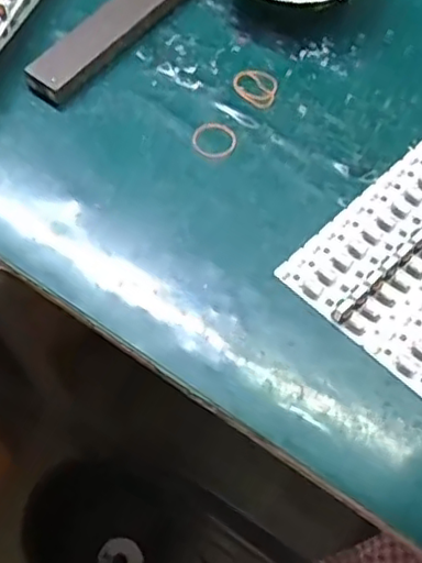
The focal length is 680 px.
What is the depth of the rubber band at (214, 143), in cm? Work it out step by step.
Endpoints: (190, 141), (237, 141)
Physical size ≈ 3.4 cm
Apparent size = 237 - 190 = 47 px
Distance from the camera = focal length · physical size / apparent size = 680 · 3.4 / 47 = 49.2 cm
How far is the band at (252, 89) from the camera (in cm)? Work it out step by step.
Endpoints: (231, 85), (278, 85)
Physical size ≈ 3.6 cm
Apparent size = 278 - 231 = 47 px
Distance from the camera = focal length · physical size / apparent size = 680 · 3.6 / 47 = 52.1 cm
